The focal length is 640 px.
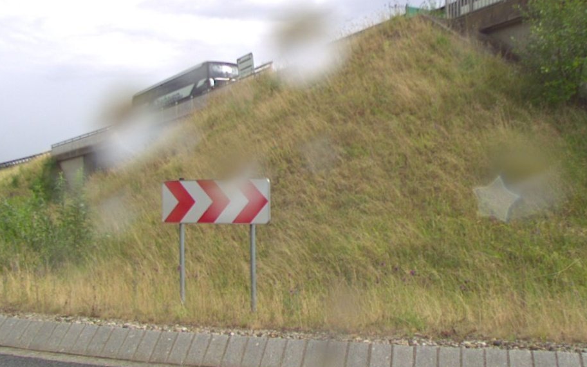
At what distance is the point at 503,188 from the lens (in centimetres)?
1054

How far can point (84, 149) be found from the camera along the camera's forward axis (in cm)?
5214

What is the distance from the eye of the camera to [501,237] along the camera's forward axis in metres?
9.54

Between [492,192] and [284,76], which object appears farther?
[284,76]

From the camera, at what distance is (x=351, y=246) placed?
9.61m

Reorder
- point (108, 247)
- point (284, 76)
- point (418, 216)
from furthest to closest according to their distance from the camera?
point (284, 76) → point (108, 247) → point (418, 216)

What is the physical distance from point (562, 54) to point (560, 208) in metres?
3.71

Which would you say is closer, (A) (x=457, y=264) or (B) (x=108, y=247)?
(A) (x=457, y=264)

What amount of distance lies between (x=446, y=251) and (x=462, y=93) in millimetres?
5133

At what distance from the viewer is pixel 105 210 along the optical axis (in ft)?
57.8

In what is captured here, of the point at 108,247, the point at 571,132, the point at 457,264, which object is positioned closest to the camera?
the point at 457,264

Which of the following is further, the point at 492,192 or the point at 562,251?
the point at 492,192

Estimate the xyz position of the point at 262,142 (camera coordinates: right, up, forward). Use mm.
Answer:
(-706, 900, 14523)

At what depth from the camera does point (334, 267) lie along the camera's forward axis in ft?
30.7

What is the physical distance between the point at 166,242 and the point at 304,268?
10.5 feet

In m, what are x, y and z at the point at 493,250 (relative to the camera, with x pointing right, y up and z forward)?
(2.81, -0.92, 9.09)

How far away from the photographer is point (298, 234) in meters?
10.4

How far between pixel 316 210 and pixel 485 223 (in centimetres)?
279

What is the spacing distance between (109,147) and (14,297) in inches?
1506

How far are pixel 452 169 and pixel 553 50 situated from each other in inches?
137

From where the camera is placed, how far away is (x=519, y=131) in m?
12.0

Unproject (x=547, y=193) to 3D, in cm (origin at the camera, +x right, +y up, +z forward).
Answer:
(409, -15, 1041)

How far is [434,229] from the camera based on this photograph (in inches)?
386
